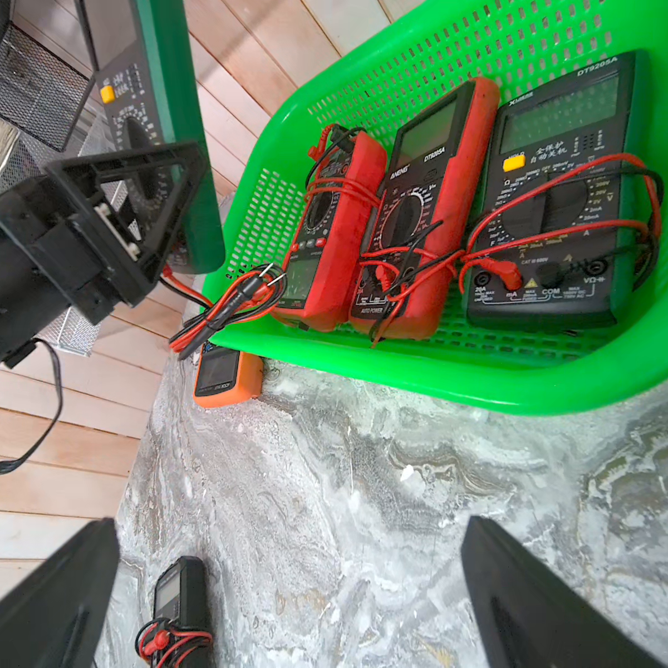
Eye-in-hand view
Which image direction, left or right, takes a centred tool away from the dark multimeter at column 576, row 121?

left

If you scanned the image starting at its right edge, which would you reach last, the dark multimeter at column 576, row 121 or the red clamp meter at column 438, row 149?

the red clamp meter

